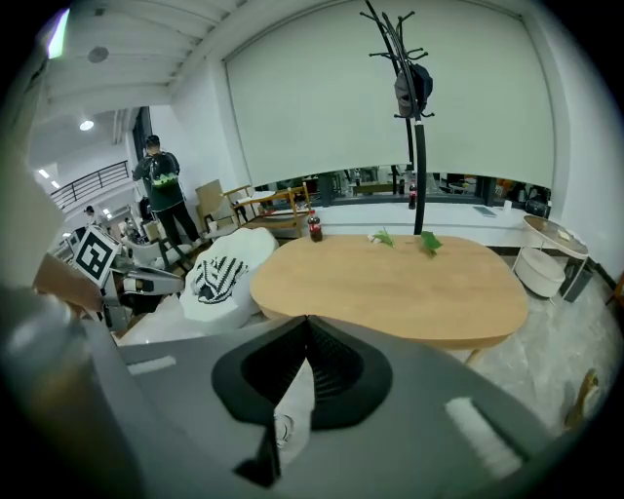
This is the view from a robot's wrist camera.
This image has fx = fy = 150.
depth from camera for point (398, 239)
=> I'd estimate 58.3 centimetres.
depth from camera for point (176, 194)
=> I'd estimate 154.6 centimetres.
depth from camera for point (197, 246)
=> I'd estimate 189.4 centimetres.
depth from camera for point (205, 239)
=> I'd estimate 201.8 centimetres.
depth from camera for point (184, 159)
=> I'd estimate 181.3 centimetres.
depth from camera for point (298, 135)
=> I'd estimate 127.4 centimetres.
